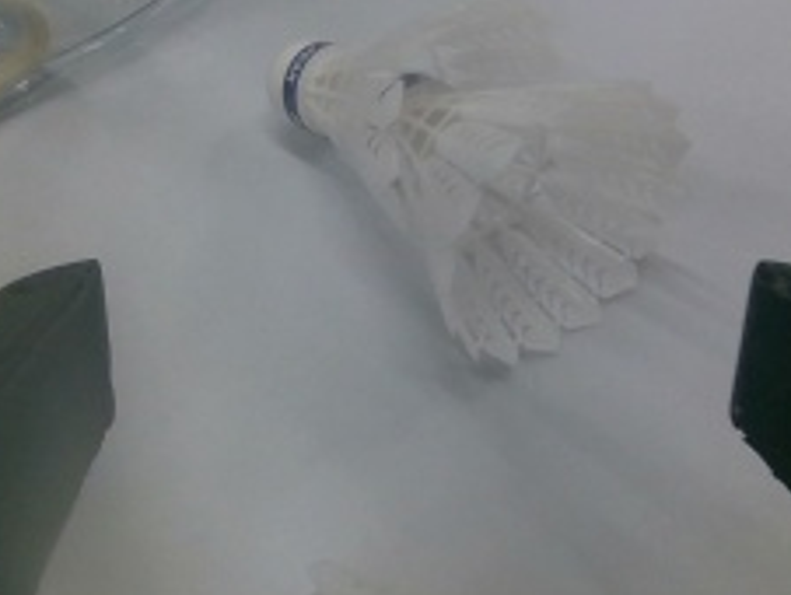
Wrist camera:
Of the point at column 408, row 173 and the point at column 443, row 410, the point at column 443, row 410 is lower.
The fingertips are 2.5 inches off the table.
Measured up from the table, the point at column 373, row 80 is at 1.3 inches.
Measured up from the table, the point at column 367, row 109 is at 1.2 inches.
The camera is 6.3 inches above the table.
